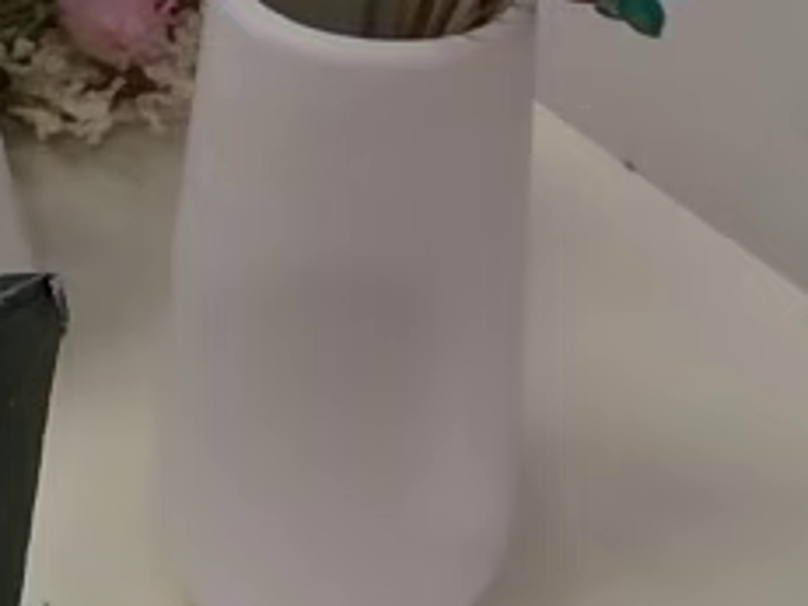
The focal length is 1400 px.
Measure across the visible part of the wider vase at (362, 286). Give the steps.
Actual size ≈ 6.4 cm
Opposite edges: (173, 277), (523, 295)
Apparent size = √((523 - 173)² + (295 - 277)²) = 350 px
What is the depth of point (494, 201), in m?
0.238
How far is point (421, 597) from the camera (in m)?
0.269
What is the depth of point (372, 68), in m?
0.216
